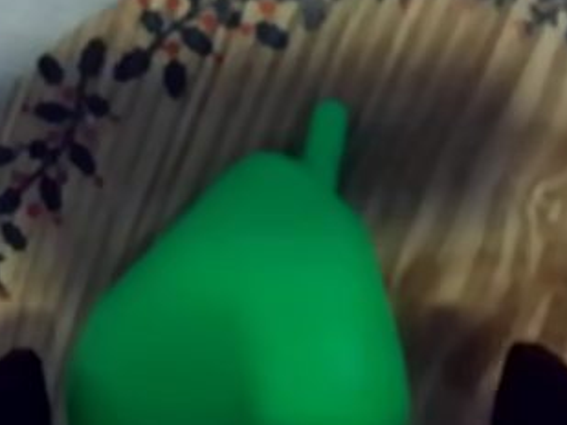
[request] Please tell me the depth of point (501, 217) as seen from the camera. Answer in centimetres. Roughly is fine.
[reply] 17 cm
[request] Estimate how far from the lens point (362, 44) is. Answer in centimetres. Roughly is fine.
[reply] 16 cm
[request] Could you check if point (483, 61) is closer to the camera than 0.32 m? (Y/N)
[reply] Y
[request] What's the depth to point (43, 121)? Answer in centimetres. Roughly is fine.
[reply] 16 cm
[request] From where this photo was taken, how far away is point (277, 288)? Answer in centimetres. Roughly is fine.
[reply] 12 cm
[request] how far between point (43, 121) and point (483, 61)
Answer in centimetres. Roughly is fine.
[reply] 11 cm
